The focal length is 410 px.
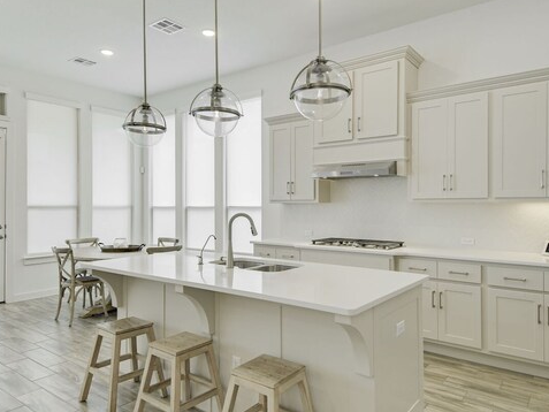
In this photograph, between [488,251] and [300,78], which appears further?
[488,251]

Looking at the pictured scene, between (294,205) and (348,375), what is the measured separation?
352 centimetres

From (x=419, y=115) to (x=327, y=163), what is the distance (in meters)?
1.10

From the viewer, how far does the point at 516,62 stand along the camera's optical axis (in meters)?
3.83

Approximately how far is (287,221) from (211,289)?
11.1 feet

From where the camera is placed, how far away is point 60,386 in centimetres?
324

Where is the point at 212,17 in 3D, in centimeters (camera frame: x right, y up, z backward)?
(-66, 200, -437)

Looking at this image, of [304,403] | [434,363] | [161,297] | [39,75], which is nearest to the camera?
[304,403]

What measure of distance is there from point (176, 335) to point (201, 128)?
143 cm

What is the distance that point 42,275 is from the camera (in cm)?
630

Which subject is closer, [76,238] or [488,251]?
[488,251]

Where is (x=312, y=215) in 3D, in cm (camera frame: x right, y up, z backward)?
(50, -13, -531)

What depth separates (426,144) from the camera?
4.00m

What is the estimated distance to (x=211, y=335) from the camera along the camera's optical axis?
2682 mm

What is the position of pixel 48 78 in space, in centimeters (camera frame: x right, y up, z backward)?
(-345, 194, -636)

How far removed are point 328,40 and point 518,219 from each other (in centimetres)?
292

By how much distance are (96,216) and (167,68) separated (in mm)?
2855

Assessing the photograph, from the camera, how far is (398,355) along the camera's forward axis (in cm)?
228

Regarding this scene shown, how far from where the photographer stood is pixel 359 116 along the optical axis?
4323mm

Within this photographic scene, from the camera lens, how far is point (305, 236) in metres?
5.39

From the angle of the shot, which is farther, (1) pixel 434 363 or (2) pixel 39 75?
(2) pixel 39 75

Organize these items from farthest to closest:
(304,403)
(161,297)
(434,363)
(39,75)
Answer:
(39,75)
(434,363)
(161,297)
(304,403)

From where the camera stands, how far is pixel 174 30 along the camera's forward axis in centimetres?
466
